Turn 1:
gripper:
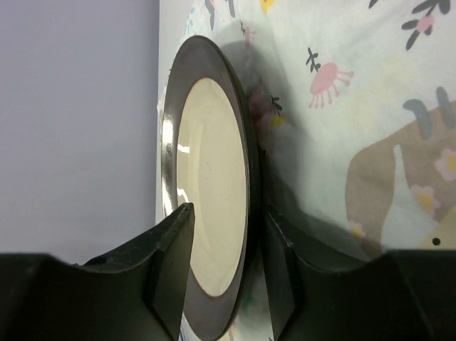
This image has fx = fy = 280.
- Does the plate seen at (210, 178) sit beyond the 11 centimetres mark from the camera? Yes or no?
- Yes
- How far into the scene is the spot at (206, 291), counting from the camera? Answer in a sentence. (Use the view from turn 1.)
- The camera is separated from the spot at (206, 291) by 23.4 centimetres.
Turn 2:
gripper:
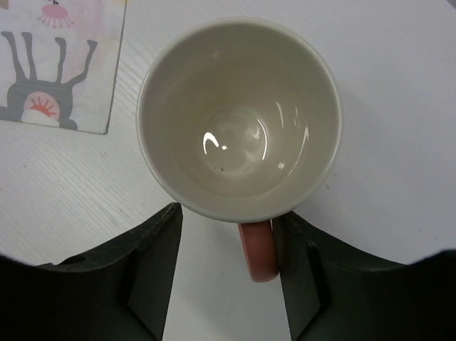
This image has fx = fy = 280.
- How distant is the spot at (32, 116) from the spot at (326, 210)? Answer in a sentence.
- Measured in 3D, the distance from the spot at (326, 210) to the spot at (32, 116) is 23.3 centimetres.
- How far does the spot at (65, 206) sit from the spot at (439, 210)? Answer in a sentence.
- The Euclidean distance from the spot at (439, 210) to the spot at (65, 206) measures 28.6 centimetres.
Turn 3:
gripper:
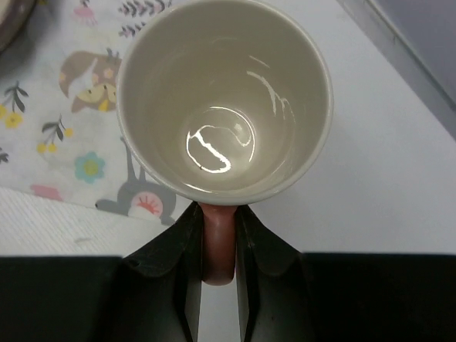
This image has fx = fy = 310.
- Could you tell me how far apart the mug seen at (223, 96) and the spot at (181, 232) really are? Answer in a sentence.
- A string stretched from the mug seen at (223, 96) to the spot at (181, 232) would measure 7.6 centimetres.
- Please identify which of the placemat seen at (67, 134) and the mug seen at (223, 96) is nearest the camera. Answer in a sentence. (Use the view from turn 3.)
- Depth-wise, of the placemat seen at (67, 134) and the mug seen at (223, 96), the nearer is the mug.
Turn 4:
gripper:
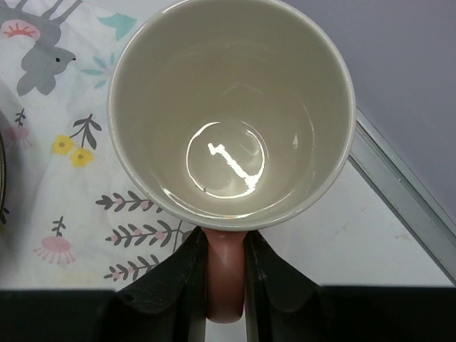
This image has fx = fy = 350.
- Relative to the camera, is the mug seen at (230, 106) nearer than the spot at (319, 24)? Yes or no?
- Yes
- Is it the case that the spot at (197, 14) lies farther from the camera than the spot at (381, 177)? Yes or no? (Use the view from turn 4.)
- No
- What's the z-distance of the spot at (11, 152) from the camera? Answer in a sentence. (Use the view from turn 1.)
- The spot at (11, 152) lies at roughly 50.9 centimetres from the camera.
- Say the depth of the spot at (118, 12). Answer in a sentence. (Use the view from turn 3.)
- The distance between the lens and the spot at (118, 12) is 27.1 centimetres.
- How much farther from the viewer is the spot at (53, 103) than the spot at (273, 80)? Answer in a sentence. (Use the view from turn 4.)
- Subtracting the depth of the spot at (273, 80) from that of the spot at (53, 103) gives 11.0 centimetres.
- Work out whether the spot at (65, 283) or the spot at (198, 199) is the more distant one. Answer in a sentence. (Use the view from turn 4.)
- Between the spot at (65, 283) and the spot at (198, 199), the object deeper in the scene is the spot at (65, 283).
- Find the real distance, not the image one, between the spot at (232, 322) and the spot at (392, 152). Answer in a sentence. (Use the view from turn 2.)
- distance from the spot at (232, 322) to the spot at (392, 152) is roughly 17.9 centimetres
